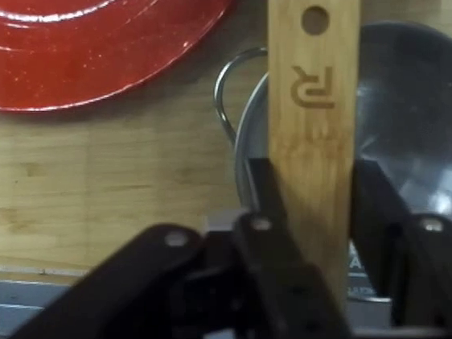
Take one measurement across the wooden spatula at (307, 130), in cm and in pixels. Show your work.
Real span ≈ 2.3 cm
Edge pixels: (269, 130), (354, 132)
Span in pixels = √((354 - 269)² + (132 - 130)²) = 85 px
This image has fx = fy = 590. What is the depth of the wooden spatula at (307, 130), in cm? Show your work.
Distance = focal length × real span / span in pixels = 590 × 2.3 / 85 = 16.0 cm
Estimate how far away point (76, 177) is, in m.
0.311
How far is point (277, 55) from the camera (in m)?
0.159
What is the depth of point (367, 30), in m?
0.246
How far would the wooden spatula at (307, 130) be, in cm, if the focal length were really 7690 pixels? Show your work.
Distance = focal length × real span / span in pixels = 7690 × 2.3 / 85 = 208.1 cm
